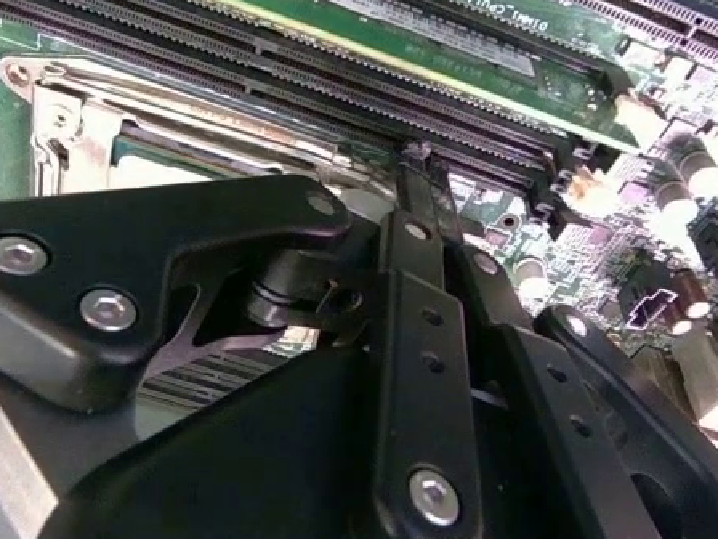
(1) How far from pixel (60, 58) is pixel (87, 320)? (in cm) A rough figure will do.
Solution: 10 centimeters
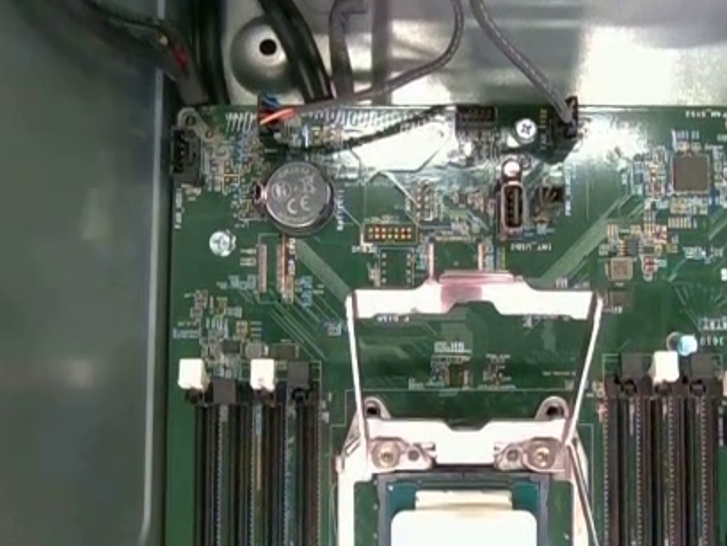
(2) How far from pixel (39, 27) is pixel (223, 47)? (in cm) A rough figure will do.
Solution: 9 centimeters
